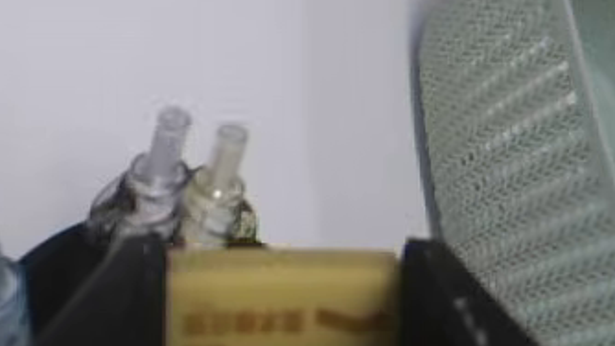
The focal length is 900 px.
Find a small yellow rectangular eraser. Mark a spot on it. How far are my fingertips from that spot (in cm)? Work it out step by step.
Where the fingertips would meet: pixel (279, 305), depth ≈ 12.0 cm
Small yellow rectangular eraser: pixel (280, 335), depth ≈ 10.1 cm
Forward = object depth − fingertip depth = 10.1 − 12.0 = -1.9 cm
Right of the fingertips ≈ 0.0 cm
Down from the fingertips ≈ -0.2 cm
Total distance = √(forward² + right² + down²) = √((-1.9)² + 0.0² + (-0.2)²) = 1.9 cm
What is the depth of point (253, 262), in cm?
10.3
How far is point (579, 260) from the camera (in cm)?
26.2
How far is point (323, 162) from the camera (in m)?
0.321
